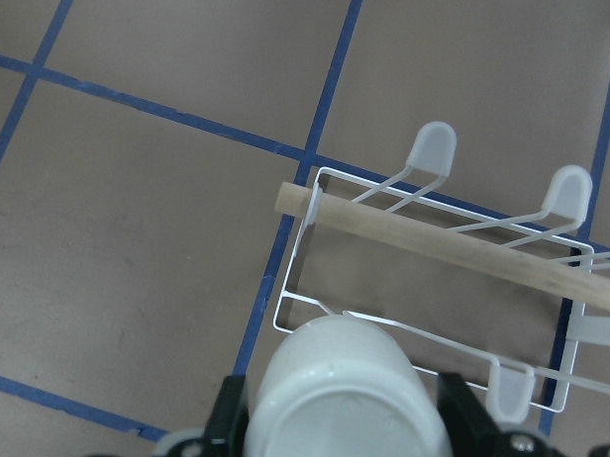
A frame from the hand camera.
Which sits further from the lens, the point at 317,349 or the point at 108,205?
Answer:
point at 108,205
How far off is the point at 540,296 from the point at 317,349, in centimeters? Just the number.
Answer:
29.7
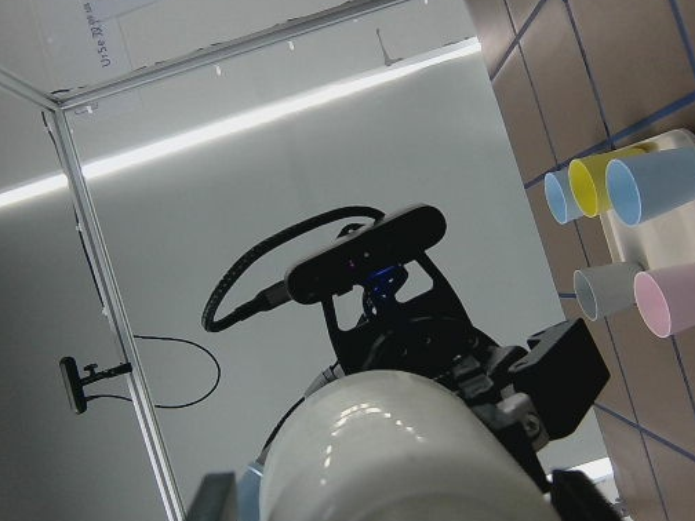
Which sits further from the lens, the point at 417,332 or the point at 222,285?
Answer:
point at 222,285
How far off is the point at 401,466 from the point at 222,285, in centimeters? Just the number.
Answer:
26.9
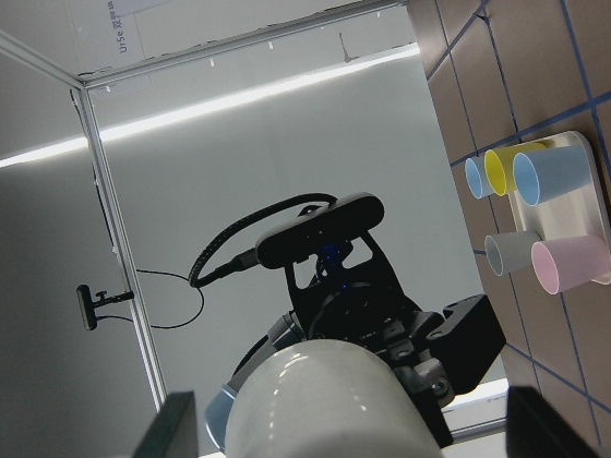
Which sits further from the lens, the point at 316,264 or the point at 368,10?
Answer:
point at 368,10
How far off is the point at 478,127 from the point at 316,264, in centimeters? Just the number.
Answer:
84.0
